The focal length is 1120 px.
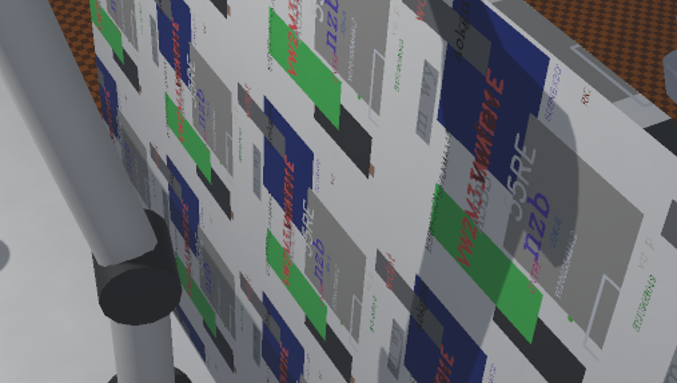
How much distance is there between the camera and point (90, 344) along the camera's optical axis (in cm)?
102.7

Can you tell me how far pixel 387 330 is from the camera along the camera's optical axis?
0.946 meters

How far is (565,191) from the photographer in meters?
0.663

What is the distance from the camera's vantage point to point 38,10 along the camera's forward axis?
66.6 cm

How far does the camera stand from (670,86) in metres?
0.907

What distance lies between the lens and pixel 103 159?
748mm

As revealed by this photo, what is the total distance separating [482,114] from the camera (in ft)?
2.353

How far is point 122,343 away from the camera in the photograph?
0.871 metres

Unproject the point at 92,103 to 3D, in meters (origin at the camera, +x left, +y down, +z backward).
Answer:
(0.160, -0.057, -0.732)

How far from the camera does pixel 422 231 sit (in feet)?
2.747
